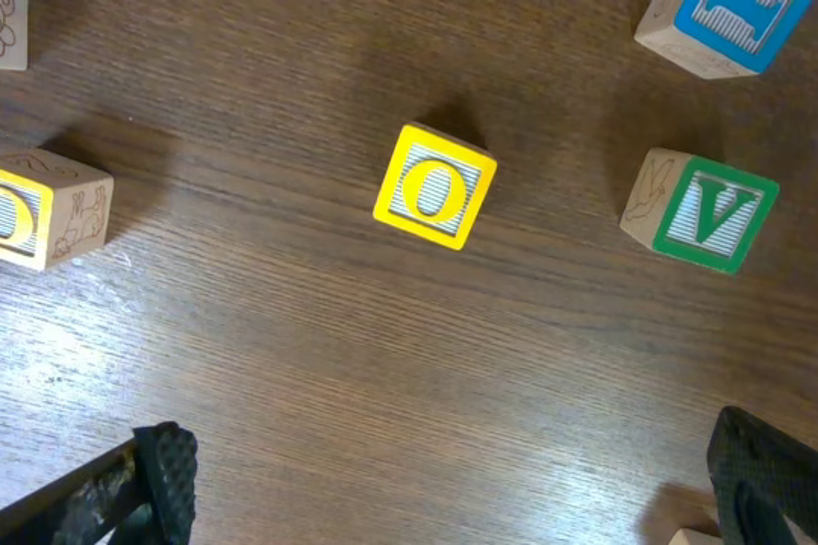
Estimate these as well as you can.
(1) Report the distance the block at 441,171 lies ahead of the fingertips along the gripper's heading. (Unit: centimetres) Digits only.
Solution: 7.5
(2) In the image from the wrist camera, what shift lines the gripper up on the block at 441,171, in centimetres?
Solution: right 0.2; up 3.5
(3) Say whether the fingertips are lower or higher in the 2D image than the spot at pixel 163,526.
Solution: higher
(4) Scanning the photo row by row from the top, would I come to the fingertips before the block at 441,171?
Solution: no
